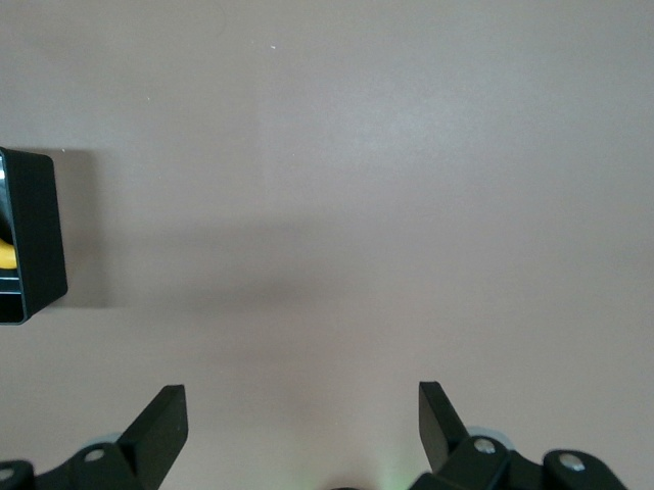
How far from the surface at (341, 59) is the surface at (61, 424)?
775 mm.
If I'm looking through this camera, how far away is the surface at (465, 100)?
572 mm.
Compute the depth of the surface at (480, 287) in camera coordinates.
625 mm.
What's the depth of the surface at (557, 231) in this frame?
604 mm.
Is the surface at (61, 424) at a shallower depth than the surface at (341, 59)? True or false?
False.
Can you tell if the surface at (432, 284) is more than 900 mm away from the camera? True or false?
False.
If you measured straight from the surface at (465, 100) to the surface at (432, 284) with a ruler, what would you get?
280 mm.
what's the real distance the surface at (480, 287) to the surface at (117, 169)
596 mm.
